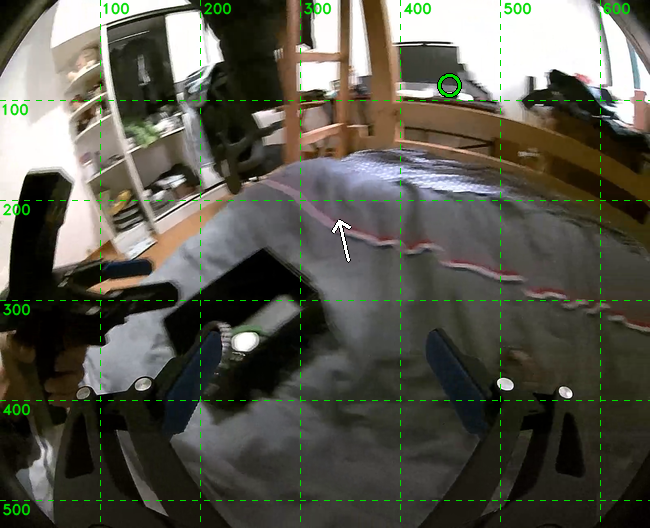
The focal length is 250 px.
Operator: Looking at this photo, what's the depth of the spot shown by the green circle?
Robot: approximately 126.5 centimetres
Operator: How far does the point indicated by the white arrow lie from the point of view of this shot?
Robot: approximately 43.3 centimetres
